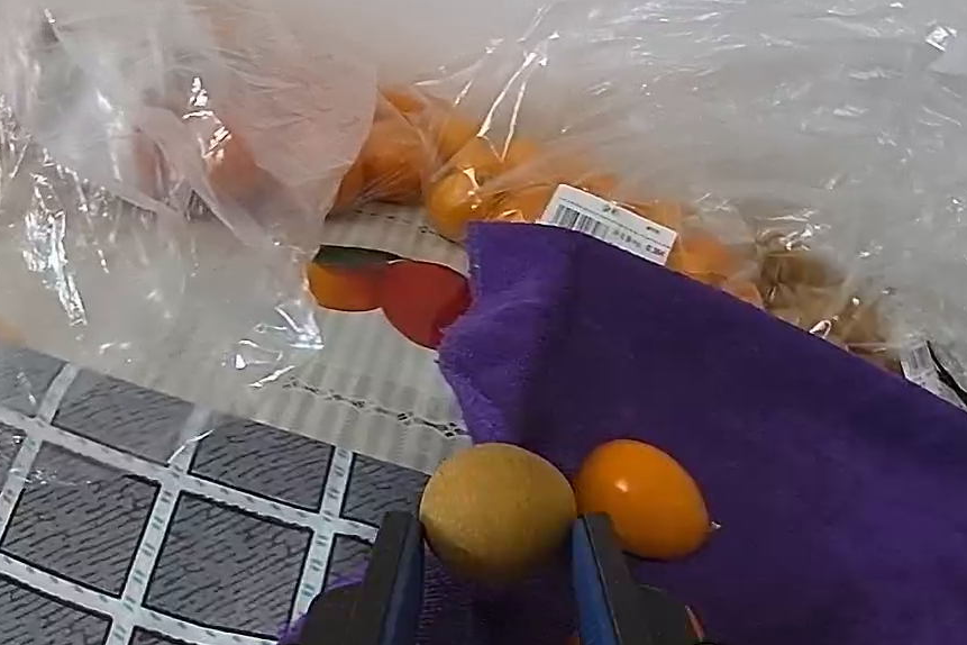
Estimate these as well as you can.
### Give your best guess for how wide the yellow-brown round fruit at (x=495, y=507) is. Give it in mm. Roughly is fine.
26 mm

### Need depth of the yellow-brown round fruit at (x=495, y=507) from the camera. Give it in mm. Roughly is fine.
114 mm

